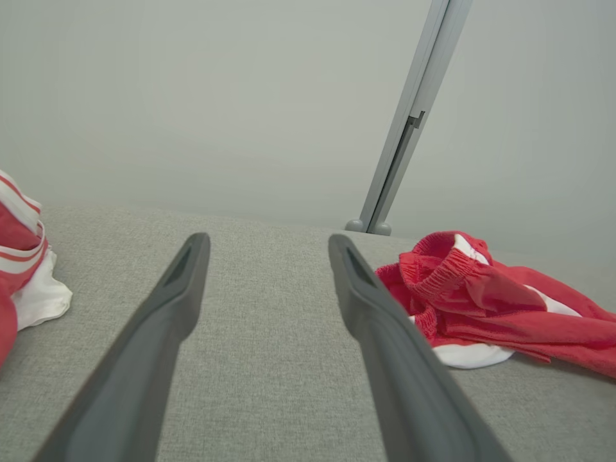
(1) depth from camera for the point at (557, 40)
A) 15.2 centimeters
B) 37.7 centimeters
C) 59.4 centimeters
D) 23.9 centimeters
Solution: C
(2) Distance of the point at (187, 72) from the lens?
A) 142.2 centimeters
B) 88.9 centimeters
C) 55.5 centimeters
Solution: C
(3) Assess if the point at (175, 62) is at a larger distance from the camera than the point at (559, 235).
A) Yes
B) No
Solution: B
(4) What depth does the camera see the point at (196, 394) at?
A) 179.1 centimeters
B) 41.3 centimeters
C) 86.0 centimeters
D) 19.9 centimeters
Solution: D
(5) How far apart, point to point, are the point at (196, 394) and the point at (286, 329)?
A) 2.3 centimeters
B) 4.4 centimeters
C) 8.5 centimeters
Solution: C
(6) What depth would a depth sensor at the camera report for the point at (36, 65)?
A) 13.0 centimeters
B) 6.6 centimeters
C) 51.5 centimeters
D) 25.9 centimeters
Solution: C
